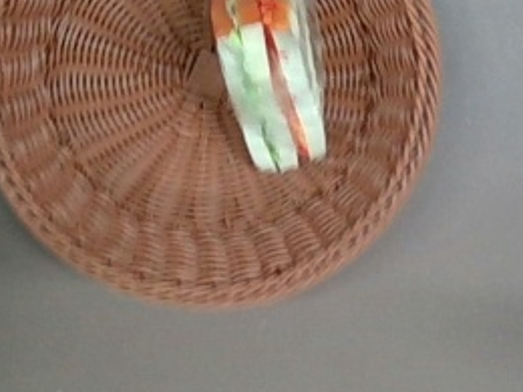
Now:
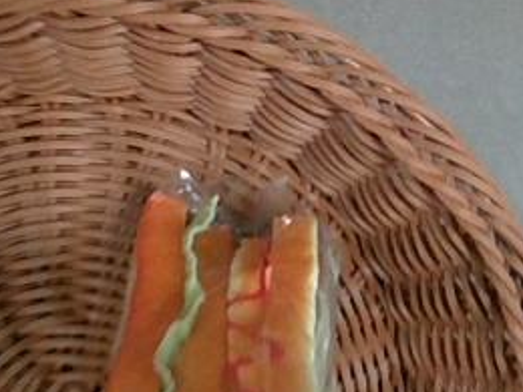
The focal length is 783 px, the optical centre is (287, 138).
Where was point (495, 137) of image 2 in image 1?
out of view
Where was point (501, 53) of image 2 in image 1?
out of view
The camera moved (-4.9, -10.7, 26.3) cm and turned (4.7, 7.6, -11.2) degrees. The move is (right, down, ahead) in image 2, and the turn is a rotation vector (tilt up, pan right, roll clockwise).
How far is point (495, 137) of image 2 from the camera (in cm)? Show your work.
In image 1: out of view, so can't triangulate
Estimated depth ≈ 27.3 cm
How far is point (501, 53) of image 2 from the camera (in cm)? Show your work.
In image 1: out of view, so can't triangulate
Estimated depth ≈ 27.1 cm
